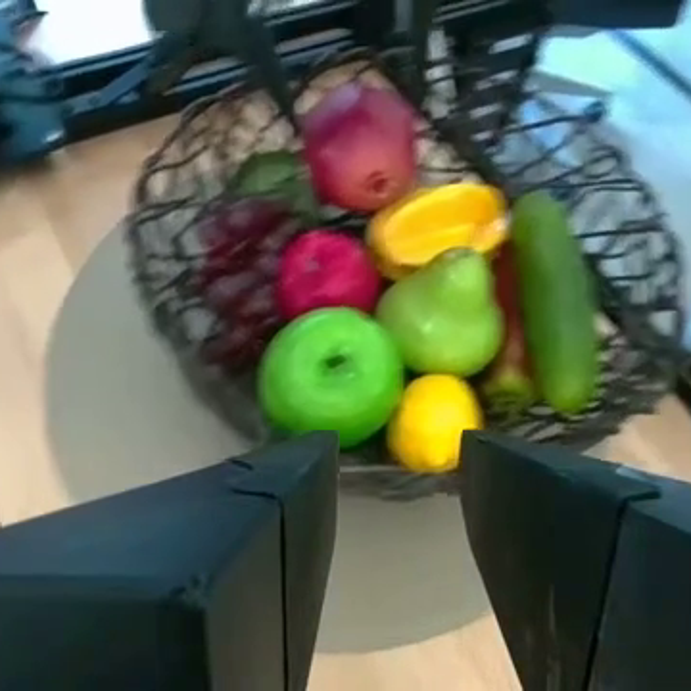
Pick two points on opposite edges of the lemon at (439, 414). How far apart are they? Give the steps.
Physical span ≈ 5.9 cm
Edges: (413, 471), (456, 379)
Span in pixels = sqrt((456 - 413)^2 + (471 - 379)^2) = 102 px
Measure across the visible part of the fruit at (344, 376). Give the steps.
Physical span ≈ 7.6 cm
Edges: (264, 356), (402, 391)
Span in pixels = sqrt((402 - 264)^2 + (391 - 356)^2) = 142 px
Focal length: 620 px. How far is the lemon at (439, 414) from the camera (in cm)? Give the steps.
Distance = focal length * physical span / span in pixels = 620 * 5.9 / 102 = 35.9 cm
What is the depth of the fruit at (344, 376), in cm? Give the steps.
Distance = focal length * physical span / span in pixels = 620 * 7.6 / 142 = 33.2 cm
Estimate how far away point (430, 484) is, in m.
0.347
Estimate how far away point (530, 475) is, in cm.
8.2
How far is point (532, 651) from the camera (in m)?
0.082
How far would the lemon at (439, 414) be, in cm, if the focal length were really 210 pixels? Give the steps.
Distance = focal length * physical span / span in pixels = 210 * 5.9 / 102 = 12.1 cm
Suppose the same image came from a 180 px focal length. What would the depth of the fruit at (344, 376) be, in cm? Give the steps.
Distance = focal length * physical span / span in pixels = 180 * 7.6 / 142 = 9.6 cm
